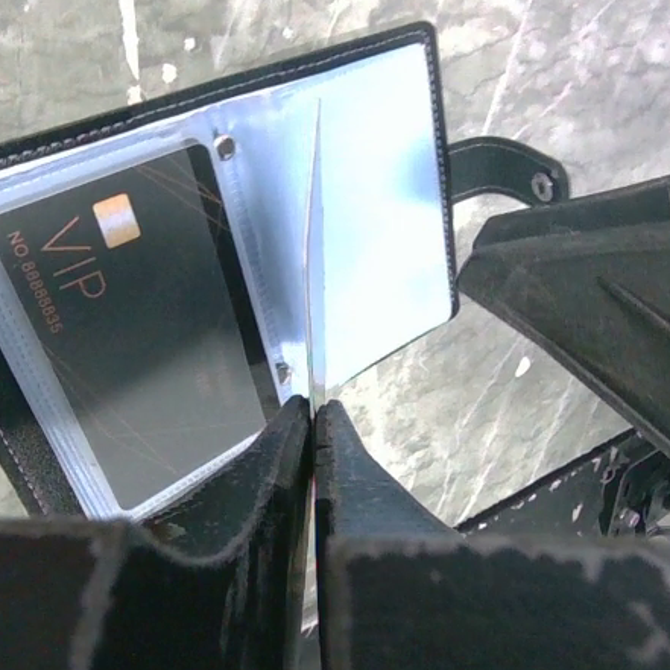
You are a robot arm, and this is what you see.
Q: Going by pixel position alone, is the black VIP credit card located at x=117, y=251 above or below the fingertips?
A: above
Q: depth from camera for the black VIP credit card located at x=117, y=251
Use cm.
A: 15.5 centimeters
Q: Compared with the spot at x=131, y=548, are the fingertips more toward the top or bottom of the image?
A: top
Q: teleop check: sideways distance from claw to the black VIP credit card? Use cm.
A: left: 4.7 centimeters
